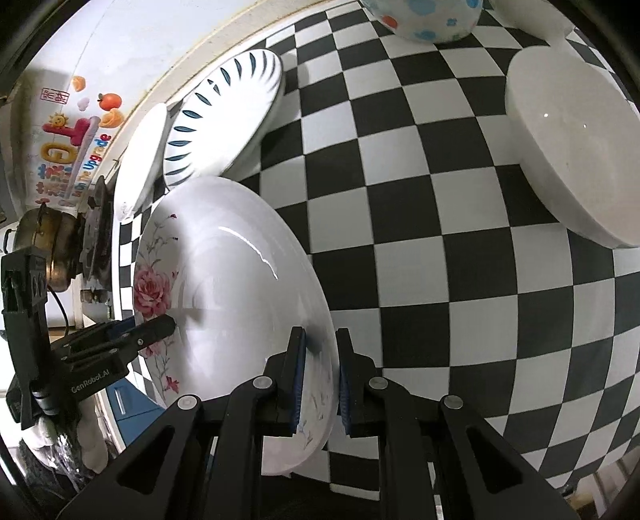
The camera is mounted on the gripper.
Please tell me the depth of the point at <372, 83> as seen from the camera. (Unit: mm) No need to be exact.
around 145 millimeters

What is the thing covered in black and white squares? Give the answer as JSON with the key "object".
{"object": "checkered table covering"}

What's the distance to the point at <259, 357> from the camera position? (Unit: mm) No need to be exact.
around 152 millimeters

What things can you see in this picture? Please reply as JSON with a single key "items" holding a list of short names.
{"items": ["floral plate", "plate with blue marks", "plain white dish", "white bowl", "dotted bowl", "checkered tablecloth", "metal pot", "colorful printed sheet", "black robotic grippers"]}

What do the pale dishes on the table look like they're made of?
Glazed ceramic or porcelain

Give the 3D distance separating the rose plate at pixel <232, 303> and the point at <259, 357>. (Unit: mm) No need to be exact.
around 40 millimeters

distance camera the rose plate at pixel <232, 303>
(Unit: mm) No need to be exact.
around 161 millimeters

